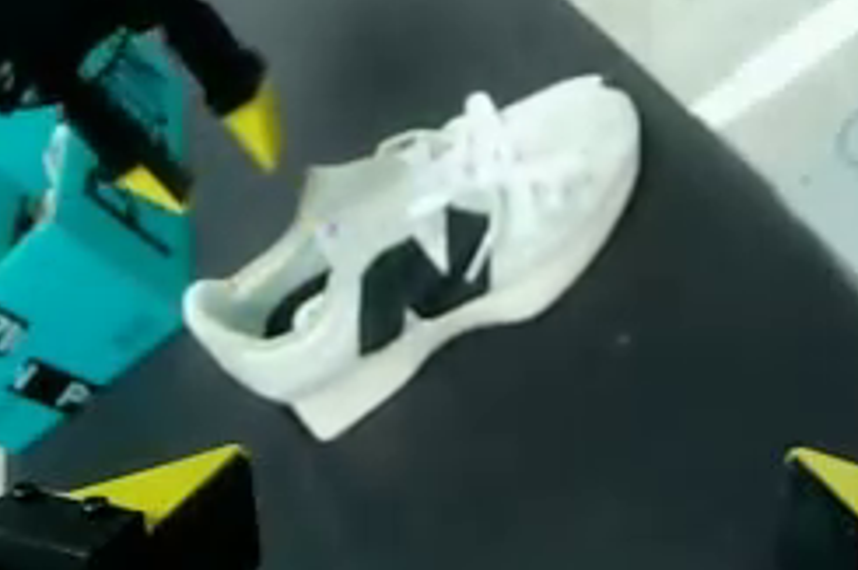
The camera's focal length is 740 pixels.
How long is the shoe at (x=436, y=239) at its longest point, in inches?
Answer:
10.9 inches
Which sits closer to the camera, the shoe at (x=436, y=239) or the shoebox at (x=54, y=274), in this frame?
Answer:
the shoe
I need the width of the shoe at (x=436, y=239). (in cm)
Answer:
11.5 centimetres
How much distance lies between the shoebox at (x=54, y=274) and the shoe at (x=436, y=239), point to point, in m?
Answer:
0.327 metres
